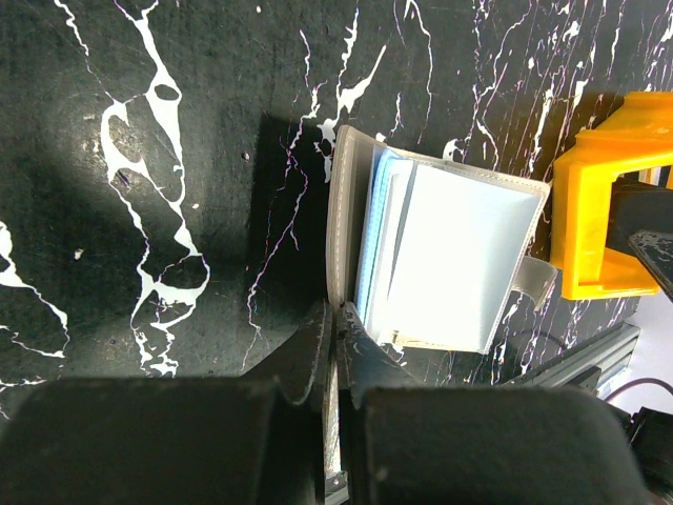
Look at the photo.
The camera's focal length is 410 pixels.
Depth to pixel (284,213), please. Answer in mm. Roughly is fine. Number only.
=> 170
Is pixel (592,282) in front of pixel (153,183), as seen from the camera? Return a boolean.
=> false
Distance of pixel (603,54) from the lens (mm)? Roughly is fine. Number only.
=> 315
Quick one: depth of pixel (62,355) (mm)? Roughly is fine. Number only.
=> 130
